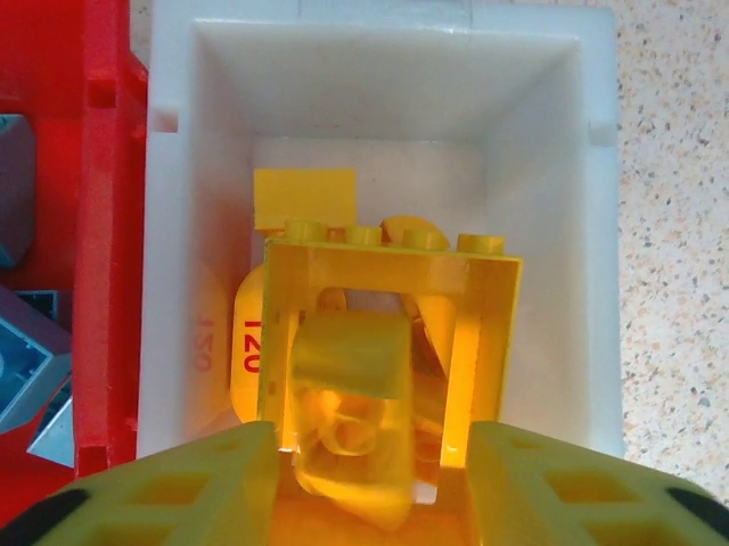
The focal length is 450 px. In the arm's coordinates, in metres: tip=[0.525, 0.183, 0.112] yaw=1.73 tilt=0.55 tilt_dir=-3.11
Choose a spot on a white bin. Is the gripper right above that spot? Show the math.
White bin: pixel (547, 171)
Where the gripper would land: (362, 408)
Gap right in the image: about 0.057 m
Gap up in the image: about 0.070 m
Image right, in the arm's axes = (cos(yaw), sin(yaw)) = (cos(1.73), sin(1.73)) = (-0.159, 0.987)
Image up, in the arm's axes = (-sin(yaw), cos(yaw)) = (-0.987, -0.159)
Move = gap right * image right + gap up * image up = 0.057 * (-0.159, 0.987) + 0.070 * (-0.987, -0.159) = (-0.078, 0.045) m
New position = tip + move = (0.525, 0.183) + (-0.078, 0.045) = (0.447, 0.228) m
Distance to move = sqrt((-0.078)^2 + 0.045^2) = 0.090 m
Lined up (within 0.02 m)? 0.090 >= 0.02, so no
